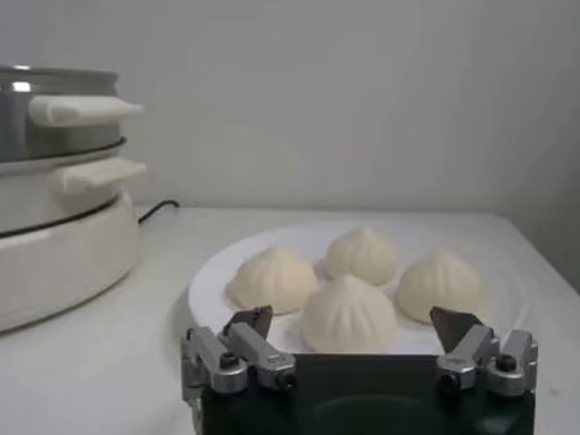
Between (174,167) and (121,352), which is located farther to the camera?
(174,167)

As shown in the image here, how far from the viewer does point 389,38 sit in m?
0.579

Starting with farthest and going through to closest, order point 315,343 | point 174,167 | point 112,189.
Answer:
point 174,167 → point 112,189 → point 315,343

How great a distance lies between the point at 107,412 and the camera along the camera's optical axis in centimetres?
30.0

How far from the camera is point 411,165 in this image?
630mm

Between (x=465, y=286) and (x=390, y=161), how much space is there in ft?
1.096

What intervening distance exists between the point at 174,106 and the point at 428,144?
394mm

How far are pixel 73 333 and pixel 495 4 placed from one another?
62.6 cm

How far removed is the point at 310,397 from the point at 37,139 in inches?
12.93

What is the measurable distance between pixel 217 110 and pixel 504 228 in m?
0.469

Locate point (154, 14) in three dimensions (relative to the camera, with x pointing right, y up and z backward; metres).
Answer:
(-0.190, 0.289, -0.613)

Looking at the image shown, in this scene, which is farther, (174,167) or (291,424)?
(174,167)

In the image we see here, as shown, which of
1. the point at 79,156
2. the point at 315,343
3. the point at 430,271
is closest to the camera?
the point at 315,343

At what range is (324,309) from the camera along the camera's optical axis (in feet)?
1.023

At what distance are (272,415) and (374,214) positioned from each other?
0.533 m

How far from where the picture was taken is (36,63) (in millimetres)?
658

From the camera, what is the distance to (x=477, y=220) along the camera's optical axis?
0.621 meters

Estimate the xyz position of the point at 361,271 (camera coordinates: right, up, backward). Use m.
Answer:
(0.070, -0.052, -0.403)

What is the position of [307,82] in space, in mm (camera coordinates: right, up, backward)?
(28, 200, -617)

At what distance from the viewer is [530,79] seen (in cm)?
54.5

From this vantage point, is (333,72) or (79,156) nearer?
(79,156)

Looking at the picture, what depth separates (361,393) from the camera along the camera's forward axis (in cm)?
14.3

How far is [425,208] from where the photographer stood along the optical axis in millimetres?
645
